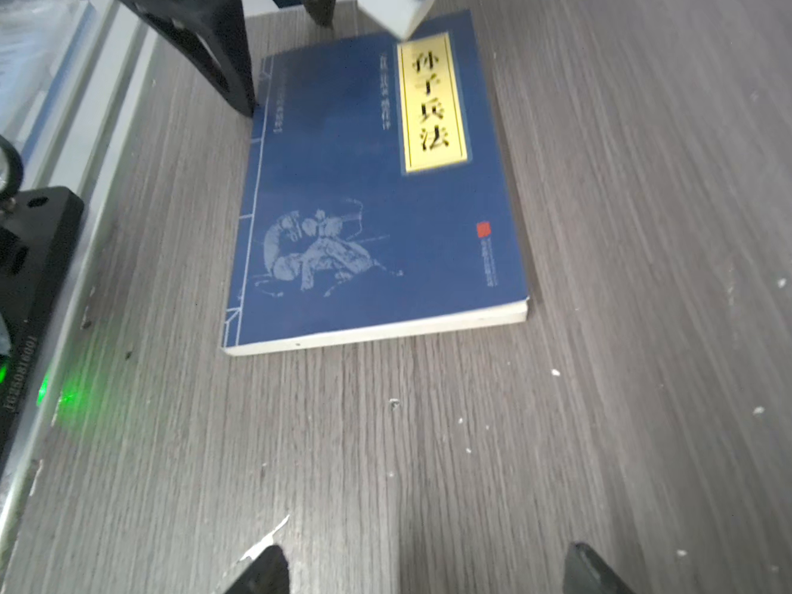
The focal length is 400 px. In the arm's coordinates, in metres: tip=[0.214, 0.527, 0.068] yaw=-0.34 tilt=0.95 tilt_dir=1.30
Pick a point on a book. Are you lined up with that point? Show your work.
Book: at (377, 237)
Where the gripper would land, going straight down: (436, 561)
Offset right in the picture ≈ -0.024 m
Offset up in the picture ≈ 0.121 m
Picture right, in the arm's axes = (cos(yaw), sin(yaw)) = (cos(-0.34), sin(-0.34)) = (0.943, -0.333)
Picture up, in the arm's axes = (-sin(yaw), cos(yaw)) = (0.333, 0.943)
Move = offset right · picture right + offset up · picture up = -0.024 · (0.943, -0.333) + 0.121 · (0.333, 0.943) = (0.018, 0.122) m
New position = tip + move = (0.214, 0.527) + (0.018, 0.122) = (0.232, 0.649) m
Length of the move = √(0.018² + 0.122²) = 0.123 m
Lined up (within 0.02 m)? 0.123 ≥ 0.02, so no
